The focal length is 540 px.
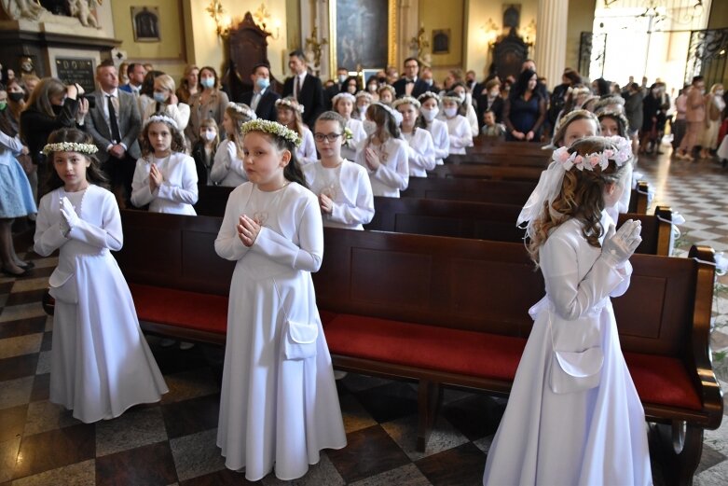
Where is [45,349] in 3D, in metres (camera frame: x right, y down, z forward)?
(-2.28, 0.76, 3.87)

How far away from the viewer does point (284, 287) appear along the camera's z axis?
2.36 metres

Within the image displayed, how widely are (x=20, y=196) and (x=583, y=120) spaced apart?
5.13 m

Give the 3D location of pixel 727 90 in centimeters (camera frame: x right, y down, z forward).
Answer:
(1018, -425, 1516)

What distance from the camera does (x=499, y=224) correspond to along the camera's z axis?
152 inches

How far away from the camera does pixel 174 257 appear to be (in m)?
3.71

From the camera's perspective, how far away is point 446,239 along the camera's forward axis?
2924mm

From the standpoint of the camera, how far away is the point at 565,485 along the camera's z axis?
2102mm

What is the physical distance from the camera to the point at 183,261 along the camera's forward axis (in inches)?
145

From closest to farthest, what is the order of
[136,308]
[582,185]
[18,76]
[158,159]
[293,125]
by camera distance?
1. [582,185]
2. [136,308]
3. [158,159]
4. [293,125]
5. [18,76]

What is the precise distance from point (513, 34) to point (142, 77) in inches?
556

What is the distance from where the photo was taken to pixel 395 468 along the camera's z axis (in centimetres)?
259

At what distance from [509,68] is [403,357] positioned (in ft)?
57.4

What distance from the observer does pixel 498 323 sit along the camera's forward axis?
291 centimetres

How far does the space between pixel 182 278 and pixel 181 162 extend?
85 cm

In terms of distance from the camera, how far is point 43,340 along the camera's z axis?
4016mm

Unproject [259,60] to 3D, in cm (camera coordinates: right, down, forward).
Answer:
(-295, -516, 1530)

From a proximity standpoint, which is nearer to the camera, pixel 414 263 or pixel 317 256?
pixel 317 256

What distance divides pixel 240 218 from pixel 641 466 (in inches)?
74.8

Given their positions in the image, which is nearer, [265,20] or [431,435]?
[431,435]

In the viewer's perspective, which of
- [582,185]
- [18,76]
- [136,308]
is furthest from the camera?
[18,76]

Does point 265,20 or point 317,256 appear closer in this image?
point 317,256

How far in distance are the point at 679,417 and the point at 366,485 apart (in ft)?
4.47
